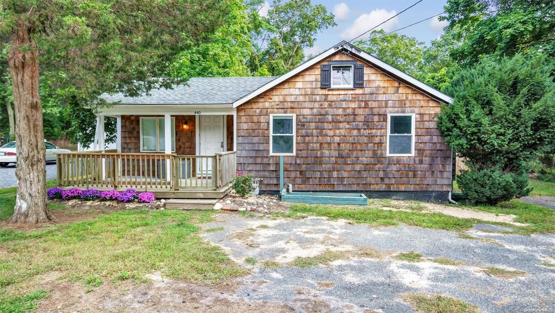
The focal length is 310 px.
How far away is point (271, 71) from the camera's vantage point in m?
28.9

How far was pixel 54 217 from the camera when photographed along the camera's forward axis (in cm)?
651

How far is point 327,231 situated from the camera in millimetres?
6051

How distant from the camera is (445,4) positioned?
1496 centimetres

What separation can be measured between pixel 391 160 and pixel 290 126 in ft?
10.6

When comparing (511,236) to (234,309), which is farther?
(511,236)

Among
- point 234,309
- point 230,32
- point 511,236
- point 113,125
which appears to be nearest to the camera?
point 234,309

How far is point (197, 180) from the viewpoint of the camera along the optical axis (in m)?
9.83

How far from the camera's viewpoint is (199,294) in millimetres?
3439

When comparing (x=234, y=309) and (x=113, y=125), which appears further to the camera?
(x=113, y=125)

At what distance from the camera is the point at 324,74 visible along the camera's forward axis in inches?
374

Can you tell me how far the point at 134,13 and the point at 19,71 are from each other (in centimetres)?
242

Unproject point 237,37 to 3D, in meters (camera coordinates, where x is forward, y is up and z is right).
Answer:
(23.47, 8.91, -3.04)

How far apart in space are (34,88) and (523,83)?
1126cm

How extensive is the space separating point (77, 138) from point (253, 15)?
20713mm

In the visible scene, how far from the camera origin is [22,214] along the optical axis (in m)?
6.04

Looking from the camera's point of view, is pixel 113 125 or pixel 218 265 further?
pixel 113 125

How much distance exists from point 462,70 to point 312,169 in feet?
17.8

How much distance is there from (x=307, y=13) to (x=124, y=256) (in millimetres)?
30420

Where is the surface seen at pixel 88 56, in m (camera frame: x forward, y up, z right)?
(6.13, 1.95, -3.71)

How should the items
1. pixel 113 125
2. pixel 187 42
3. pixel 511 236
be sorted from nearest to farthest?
pixel 511 236 < pixel 187 42 < pixel 113 125

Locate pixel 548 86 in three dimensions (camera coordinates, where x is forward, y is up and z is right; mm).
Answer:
(8031, 1804, 6948)

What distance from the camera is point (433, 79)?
20281 mm
